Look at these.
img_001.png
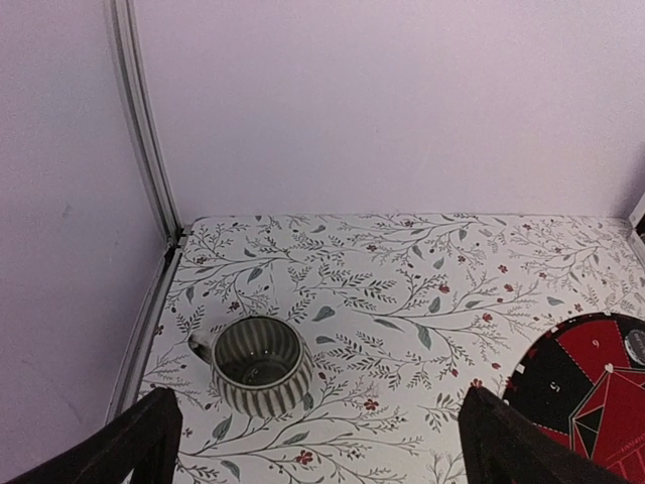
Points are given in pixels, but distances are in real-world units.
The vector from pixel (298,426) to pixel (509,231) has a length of 48 cm.
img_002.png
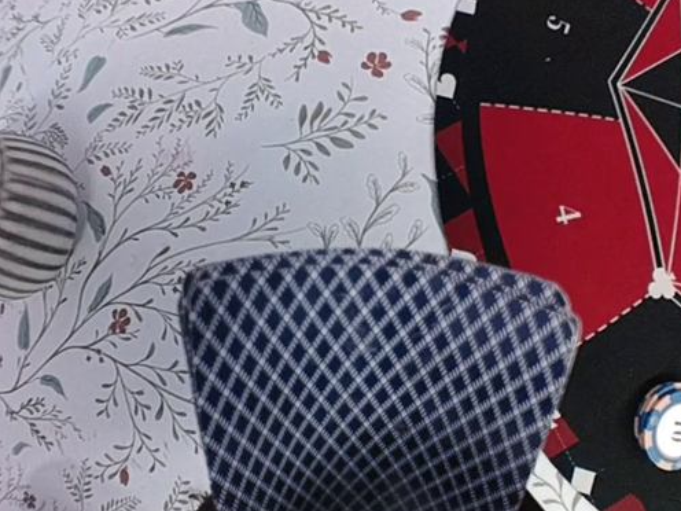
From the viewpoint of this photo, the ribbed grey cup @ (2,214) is 20 cm away.
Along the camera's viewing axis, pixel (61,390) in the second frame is 26 cm out.
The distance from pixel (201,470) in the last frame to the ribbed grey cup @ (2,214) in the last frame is 17 cm.
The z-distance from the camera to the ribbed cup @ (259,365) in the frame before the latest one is 35 cm.
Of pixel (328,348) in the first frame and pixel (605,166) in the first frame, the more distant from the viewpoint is pixel (605,166) in the first frame.
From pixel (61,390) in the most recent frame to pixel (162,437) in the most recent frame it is 8 cm.
